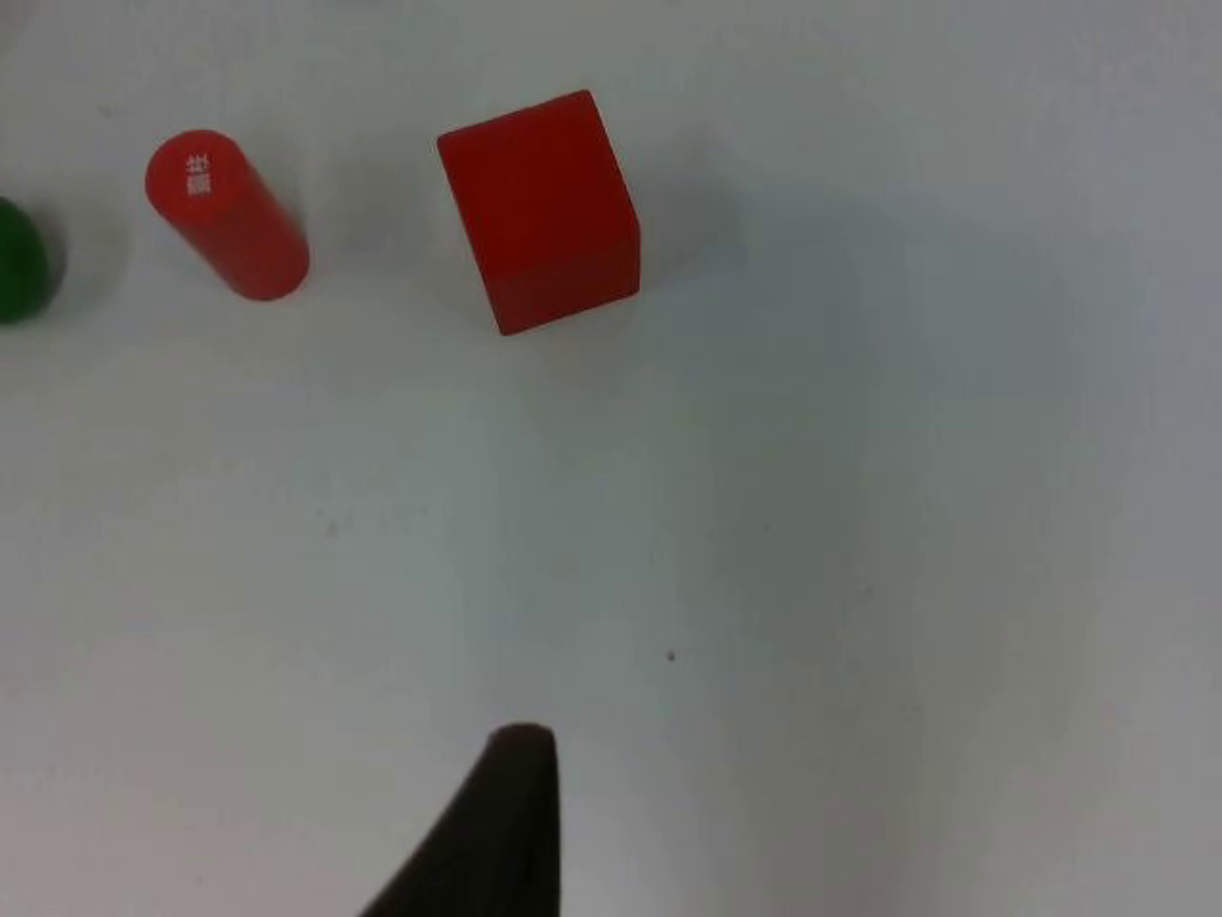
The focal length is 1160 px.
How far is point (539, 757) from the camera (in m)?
0.105
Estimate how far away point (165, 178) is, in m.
0.330
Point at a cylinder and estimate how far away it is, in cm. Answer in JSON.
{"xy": [226, 214], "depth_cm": 33.2}
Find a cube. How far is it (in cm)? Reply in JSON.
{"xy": [539, 213], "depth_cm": 33.6}
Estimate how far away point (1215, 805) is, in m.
0.341
